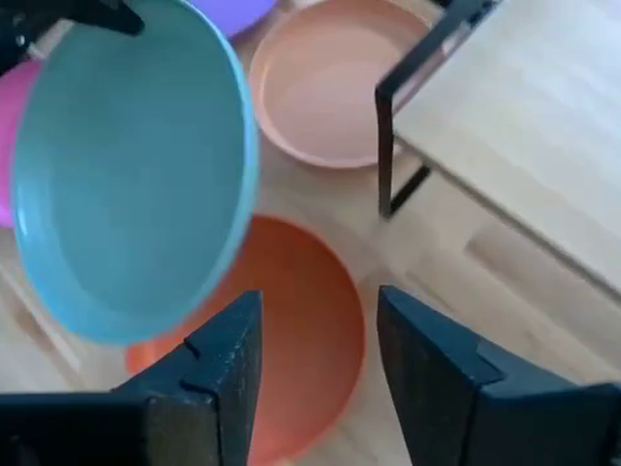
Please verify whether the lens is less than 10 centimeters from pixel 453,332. yep
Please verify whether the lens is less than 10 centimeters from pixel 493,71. nope
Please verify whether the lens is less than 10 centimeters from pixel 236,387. yep
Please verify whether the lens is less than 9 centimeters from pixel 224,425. yep
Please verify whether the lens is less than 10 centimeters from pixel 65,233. nope
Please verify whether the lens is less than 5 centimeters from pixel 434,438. nope
